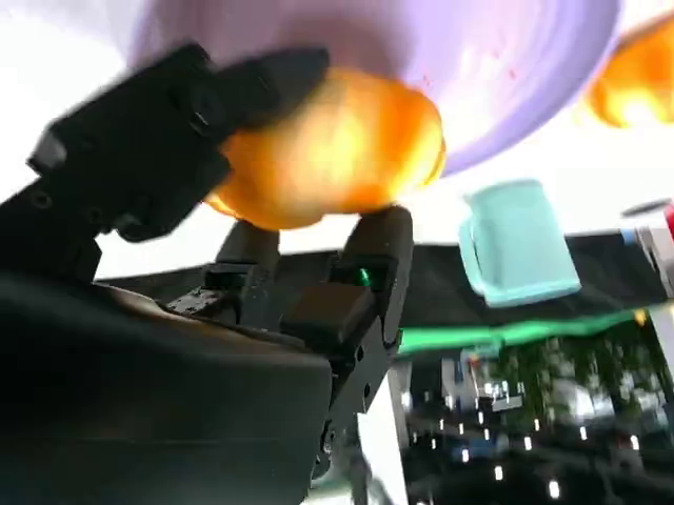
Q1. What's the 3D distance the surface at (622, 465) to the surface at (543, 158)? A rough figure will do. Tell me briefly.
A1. Somewhere around 487 cm.

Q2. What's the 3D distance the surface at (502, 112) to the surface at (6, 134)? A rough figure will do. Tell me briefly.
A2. Somewhere around 25 cm.

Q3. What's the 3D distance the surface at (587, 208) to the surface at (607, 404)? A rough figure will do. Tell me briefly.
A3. Somewhere around 412 cm.

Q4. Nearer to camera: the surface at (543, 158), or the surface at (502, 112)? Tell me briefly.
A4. That's the surface at (502, 112).

